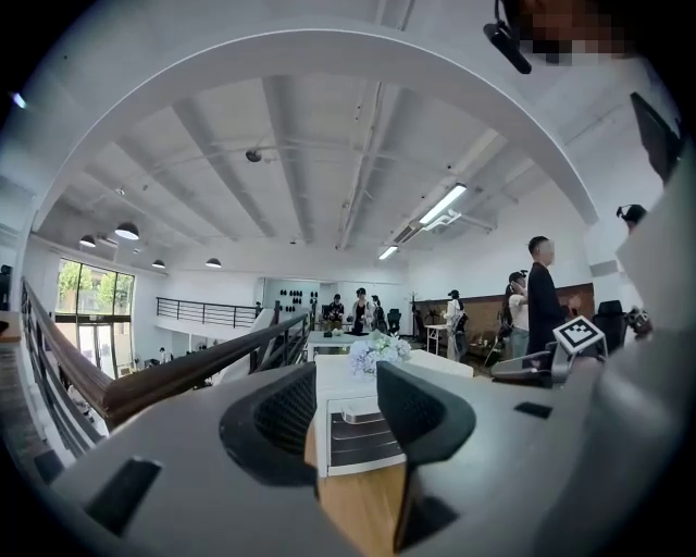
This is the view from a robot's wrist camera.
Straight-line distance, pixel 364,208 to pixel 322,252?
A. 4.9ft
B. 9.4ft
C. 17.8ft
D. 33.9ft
B
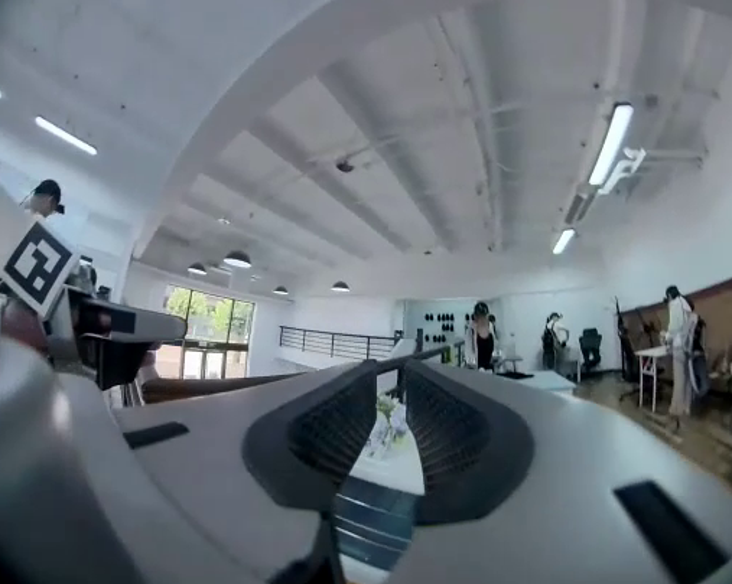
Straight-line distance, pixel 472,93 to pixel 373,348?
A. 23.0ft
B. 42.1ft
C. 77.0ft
A
